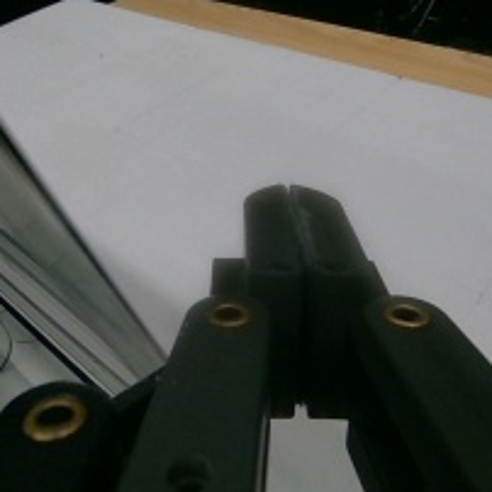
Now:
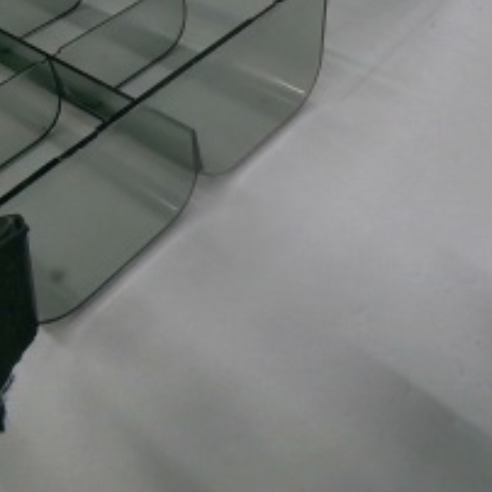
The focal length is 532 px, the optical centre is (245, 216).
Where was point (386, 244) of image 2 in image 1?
out of view
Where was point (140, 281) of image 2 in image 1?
out of view
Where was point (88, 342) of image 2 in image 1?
out of view
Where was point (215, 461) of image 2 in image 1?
out of view
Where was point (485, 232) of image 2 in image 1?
out of view
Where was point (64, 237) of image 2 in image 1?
out of view
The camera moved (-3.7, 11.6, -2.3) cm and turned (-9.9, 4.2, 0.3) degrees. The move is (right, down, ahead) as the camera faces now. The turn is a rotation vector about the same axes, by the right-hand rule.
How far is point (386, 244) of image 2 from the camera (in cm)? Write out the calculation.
In image 1: out of view, so can't triangulate
Depth by eye ≈ 14.1 cm
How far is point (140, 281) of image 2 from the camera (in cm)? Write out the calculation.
In image 1: out of view, so can't triangulate
Depth by eye ≈ 13.6 cm
